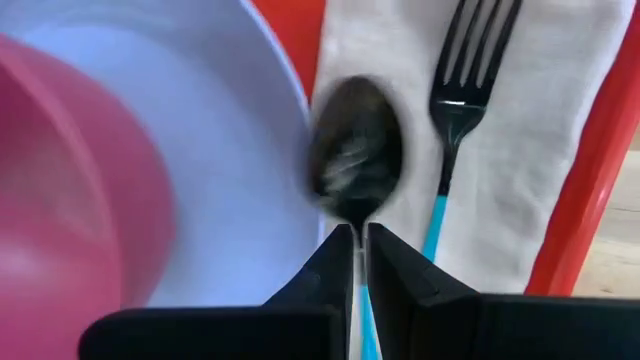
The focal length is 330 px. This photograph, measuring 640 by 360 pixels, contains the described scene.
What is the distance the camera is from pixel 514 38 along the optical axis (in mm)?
140

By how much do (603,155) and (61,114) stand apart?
0.672ft

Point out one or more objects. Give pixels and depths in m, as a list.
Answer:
- spoon (355, 145): 0.133 m
- teal handle (435, 228): 0.164 m
- white napkin (540, 150): 0.147 m

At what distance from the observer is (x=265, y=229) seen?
0.183 m

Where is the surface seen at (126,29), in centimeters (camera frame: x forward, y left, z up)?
(16.8, 10.3, 8.0)

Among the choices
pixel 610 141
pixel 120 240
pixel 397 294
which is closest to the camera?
pixel 397 294

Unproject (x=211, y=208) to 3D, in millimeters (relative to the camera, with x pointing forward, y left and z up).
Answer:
(187, 65, -16)

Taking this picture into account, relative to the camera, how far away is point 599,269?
0.163 m

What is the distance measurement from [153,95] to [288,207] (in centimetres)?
9.8

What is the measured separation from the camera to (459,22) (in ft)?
0.466

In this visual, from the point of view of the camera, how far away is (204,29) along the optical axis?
0.525 ft

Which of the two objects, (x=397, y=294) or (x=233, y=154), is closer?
(x=397, y=294)

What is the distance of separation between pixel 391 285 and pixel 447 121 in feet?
0.351

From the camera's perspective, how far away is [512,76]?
14.4cm

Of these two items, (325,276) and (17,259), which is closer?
(325,276)

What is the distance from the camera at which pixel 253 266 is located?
0.190m

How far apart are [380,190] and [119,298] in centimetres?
10.3

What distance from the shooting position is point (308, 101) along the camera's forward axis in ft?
0.538
